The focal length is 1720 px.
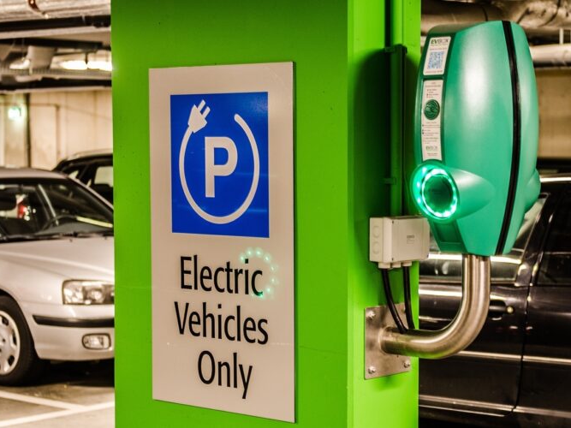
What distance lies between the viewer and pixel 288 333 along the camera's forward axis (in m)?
5.17

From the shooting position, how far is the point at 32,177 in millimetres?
14578

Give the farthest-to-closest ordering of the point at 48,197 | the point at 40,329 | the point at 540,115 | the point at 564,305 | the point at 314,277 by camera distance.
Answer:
1. the point at 540,115
2. the point at 48,197
3. the point at 40,329
4. the point at 564,305
5. the point at 314,277

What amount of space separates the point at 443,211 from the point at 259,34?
3.05 feet

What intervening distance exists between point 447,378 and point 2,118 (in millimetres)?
25336

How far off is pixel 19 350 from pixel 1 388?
11.9 inches

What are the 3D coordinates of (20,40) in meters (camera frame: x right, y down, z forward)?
(-3.74, -2.45, 24.27)

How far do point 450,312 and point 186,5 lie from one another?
427 cm

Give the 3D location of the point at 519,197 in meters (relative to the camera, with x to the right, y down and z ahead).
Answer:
(0.64, -0.05, 4.68)

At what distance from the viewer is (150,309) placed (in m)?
5.67

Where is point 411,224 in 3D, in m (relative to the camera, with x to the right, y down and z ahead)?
(0.38, 0.03, 5.14)

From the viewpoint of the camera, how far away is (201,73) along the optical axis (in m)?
5.40

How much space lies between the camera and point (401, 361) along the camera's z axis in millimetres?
5321

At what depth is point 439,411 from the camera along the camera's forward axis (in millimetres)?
9313

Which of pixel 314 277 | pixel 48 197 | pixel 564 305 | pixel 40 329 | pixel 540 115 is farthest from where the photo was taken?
pixel 540 115

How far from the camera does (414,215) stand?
206 inches

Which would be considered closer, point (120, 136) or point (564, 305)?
point (120, 136)

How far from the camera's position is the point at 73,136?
104 feet

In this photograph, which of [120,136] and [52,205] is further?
[52,205]

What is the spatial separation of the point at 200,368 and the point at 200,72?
0.95m

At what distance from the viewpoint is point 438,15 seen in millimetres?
15108

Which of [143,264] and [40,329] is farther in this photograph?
[40,329]

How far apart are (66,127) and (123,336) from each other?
2647cm
